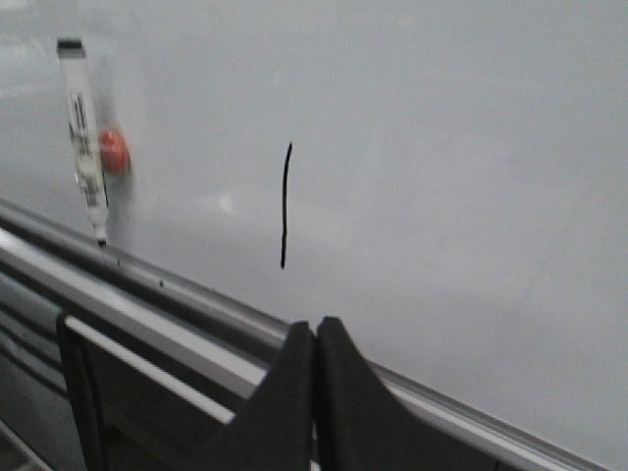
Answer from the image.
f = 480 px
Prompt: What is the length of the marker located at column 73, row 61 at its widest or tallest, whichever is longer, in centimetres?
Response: It's 13.6cm long.

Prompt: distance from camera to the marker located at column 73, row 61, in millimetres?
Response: 275mm, roughly.

